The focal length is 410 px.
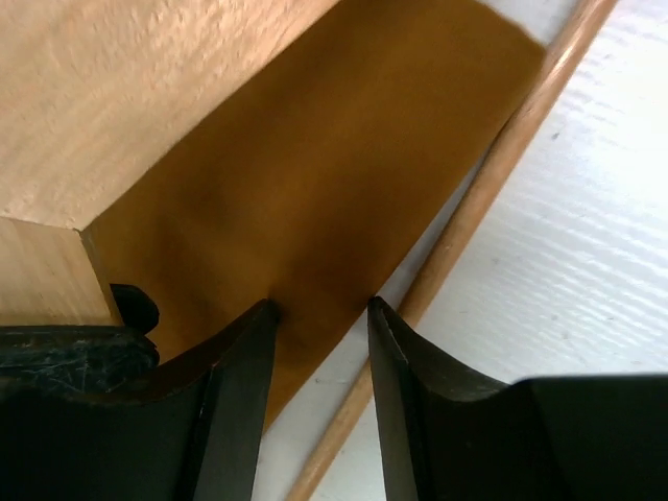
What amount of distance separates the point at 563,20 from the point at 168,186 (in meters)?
0.142

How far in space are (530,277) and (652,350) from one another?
0.137 feet

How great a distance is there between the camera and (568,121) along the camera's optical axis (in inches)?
5.05

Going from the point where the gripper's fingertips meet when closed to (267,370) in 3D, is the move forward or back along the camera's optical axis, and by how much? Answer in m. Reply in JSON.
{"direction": "back", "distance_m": 0.023}

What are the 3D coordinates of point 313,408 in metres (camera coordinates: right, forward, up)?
(-0.010, 0.186, -0.070)

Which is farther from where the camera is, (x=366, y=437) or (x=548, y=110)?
(x=366, y=437)

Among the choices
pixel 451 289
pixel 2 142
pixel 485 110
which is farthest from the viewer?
pixel 451 289

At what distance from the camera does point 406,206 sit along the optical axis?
0.134 meters

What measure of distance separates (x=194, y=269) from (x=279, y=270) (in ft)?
0.121

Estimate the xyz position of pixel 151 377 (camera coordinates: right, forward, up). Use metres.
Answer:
(-0.036, 0.080, -0.024)

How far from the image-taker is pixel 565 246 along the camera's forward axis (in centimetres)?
13.4

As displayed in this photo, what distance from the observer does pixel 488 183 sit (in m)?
0.134

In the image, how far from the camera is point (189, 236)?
0.159 m

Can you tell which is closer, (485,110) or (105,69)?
(105,69)

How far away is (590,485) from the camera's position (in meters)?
0.029

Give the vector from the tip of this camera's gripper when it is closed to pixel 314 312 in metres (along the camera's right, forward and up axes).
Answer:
(-0.003, 0.003, -0.003)

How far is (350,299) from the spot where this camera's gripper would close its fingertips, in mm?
11

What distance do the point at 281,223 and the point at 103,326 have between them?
0.065 m

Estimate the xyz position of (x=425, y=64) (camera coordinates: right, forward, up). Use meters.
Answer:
(0.026, 0.118, 0.055)

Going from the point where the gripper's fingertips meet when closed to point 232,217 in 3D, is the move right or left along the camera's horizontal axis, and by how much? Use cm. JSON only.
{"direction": "left", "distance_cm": 3.3}

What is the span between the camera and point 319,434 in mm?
188

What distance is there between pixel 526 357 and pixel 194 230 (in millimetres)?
130

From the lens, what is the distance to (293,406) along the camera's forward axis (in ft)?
0.626

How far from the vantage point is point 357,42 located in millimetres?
122

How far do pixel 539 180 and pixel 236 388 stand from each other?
4.43 inches

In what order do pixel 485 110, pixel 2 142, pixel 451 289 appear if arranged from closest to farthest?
pixel 2 142 < pixel 485 110 < pixel 451 289

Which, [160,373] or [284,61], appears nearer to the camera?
[160,373]
